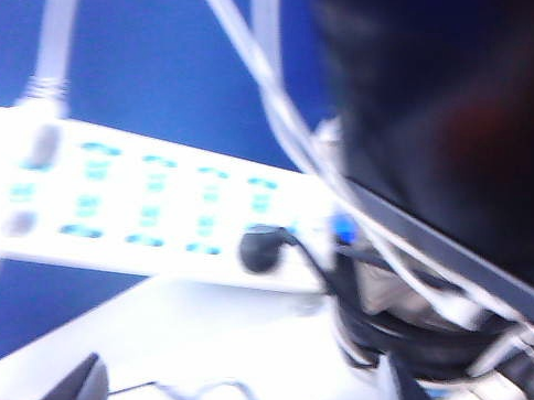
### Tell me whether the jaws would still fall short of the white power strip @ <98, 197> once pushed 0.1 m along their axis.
Yes.

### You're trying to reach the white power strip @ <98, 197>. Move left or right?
left

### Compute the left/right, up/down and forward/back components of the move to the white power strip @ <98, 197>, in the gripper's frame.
0.135 m to the left; 0.131 m down; 0.234 m forward.

